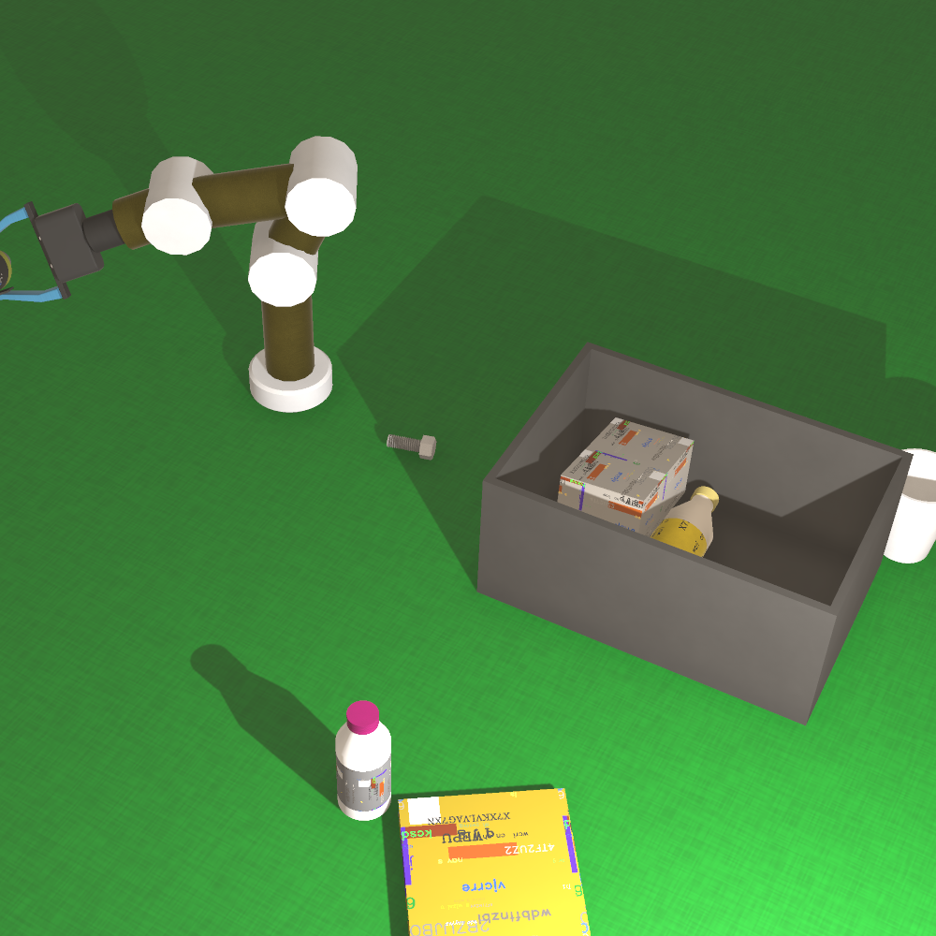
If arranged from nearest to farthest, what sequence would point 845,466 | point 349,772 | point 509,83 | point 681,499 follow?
point 349,772
point 845,466
point 681,499
point 509,83

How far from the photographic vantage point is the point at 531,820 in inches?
61.21

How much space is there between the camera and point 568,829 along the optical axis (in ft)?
5.08

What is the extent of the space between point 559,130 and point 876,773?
1214 millimetres

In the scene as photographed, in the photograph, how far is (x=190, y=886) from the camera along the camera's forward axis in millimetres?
1515

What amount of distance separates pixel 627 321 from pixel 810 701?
67.5 centimetres

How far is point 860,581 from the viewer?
5.490ft

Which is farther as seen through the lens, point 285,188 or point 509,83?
point 509,83

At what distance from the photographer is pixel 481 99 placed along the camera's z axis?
8.349 feet

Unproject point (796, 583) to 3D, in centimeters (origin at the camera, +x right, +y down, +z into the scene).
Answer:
(36.5, 12.9, 181.4)

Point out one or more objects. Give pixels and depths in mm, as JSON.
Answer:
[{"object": "box", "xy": [628, 475], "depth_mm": 1743}, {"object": "bolt", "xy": [415, 445], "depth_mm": 1938}]

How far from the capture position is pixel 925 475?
6.036ft

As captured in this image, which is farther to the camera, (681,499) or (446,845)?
(681,499)

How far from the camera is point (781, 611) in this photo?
5.214ft

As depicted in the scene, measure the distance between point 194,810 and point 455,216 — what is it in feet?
3.40

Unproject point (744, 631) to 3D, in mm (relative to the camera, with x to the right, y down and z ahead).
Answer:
(277, 163, 1631)

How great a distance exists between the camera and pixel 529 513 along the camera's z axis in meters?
1.67

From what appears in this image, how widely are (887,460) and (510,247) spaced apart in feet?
2.36
